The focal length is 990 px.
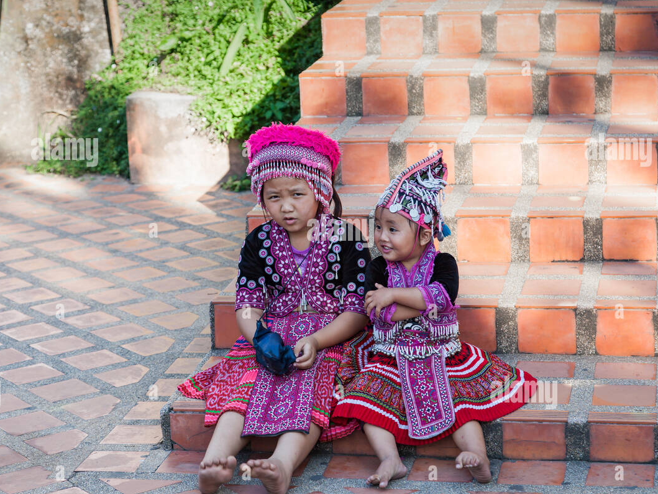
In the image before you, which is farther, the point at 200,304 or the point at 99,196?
the point at 99,196

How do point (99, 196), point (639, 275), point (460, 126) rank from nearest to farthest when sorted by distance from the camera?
1. point (639, 275)
2. point (460, 126)
3. point (99, 196)

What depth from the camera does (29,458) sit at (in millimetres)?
3272

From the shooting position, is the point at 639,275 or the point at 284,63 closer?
the point at 639,275

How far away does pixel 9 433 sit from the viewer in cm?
345

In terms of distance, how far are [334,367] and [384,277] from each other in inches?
13.3

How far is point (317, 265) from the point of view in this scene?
3338mm

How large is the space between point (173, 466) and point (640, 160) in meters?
2.32

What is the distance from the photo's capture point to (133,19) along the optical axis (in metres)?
7.31

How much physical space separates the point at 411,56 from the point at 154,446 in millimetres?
2674

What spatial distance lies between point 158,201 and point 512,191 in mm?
2931

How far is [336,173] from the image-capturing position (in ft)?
14.6

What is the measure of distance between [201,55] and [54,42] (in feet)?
3.81

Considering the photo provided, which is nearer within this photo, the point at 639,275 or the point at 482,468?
the point at 482,468

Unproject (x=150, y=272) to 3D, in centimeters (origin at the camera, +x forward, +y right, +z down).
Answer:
(512, -92, 13)

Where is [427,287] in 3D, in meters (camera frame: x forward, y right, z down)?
(3.14, 0.32, 0.13)

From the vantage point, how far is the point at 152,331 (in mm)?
4360

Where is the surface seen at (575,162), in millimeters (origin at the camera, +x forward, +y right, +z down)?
(4216, 1054, -361)

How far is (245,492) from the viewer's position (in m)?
2.98

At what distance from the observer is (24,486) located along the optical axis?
3074 mm

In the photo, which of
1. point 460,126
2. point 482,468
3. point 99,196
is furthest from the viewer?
point 99,196

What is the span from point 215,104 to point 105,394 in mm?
3258

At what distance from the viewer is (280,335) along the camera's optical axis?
10.8 feet
